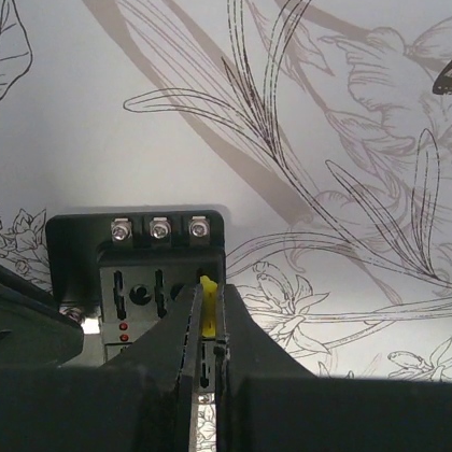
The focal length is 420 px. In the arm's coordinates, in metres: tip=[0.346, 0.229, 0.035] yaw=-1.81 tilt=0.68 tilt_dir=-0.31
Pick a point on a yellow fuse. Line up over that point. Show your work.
Yellow fuse: at (208, 284)
Where the gripper would land: (195, 272)
Gap right in the image ≈ 0.004 m
Gap up in the image ≈ 0.005 m, ignoring height (the point only appears below the landing spot because of the viewpoint)
Image right, in the arm's axes = (cos(yaw), sin(yaw)) = (cos(-1.81), sin(-1.81)) = (-0.237, -0.972)
Image up, in the arm's axes = (-sin(yaw), cos(yaw)) = (0.972, -0.237)
Move = gap right * image right + gap up * image up = 0.004 * (-0.237, -0.972) + 0.005 * (0.972, -0.237) = (0.004, -0.005) m
Target = tip + move = (0.346, 0.229) + (0.004, -0.005) = (0.350, 0.224) m
Distance to move = sqrt(0.004^2 + (-0.005)^2) = 0.006 m
Lined up before moving (within 0.02 m)? 0.006 < 0.02, so yes
